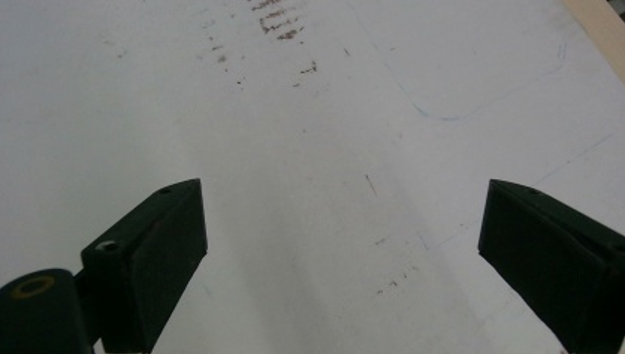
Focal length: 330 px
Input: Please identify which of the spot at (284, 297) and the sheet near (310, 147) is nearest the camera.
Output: the spot at (284, 297)
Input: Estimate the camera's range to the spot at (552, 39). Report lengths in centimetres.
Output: 29.2 centimetres
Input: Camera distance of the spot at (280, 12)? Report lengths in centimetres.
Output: 25.3 centimetres
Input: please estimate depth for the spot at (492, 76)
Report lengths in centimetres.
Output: 26.9 centimetres
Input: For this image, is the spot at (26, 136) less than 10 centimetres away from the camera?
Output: no
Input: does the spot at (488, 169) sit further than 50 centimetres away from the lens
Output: no
